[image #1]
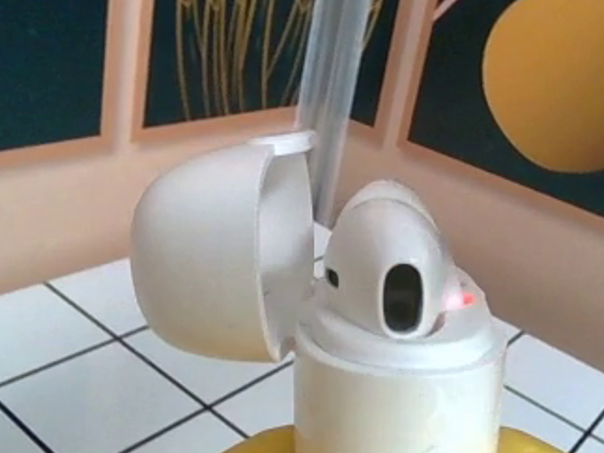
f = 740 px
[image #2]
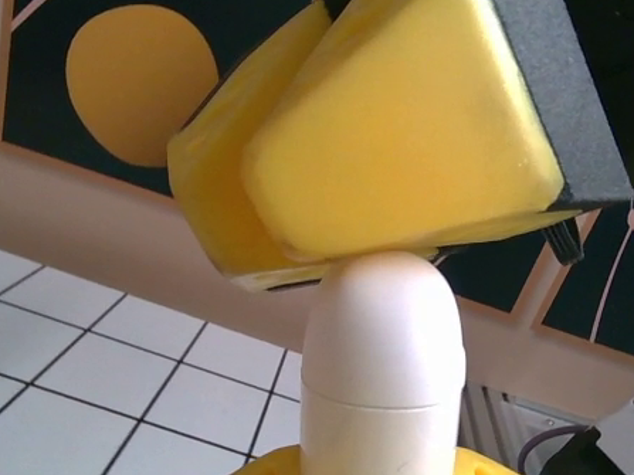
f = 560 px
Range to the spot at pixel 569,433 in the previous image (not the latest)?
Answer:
Roughly 54.3 cm.
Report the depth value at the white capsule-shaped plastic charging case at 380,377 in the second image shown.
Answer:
Roughly 6.4 cm.
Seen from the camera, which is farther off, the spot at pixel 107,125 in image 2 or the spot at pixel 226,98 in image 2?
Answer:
The spot at pixel 107,125 in image 2.
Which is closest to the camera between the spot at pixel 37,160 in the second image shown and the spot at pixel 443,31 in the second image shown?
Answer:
The spot at pixel 443,31 in the second image shown.
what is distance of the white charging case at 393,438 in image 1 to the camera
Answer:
Roughly 6.5 cm.
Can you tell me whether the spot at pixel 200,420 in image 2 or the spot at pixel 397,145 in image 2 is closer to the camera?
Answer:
The spot at pixel 397,145 in image 2.
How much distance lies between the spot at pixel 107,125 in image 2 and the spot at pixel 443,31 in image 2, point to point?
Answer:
Roughly 67.8 cm.
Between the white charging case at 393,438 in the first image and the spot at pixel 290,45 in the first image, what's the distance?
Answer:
Roughly 73.3 cm.
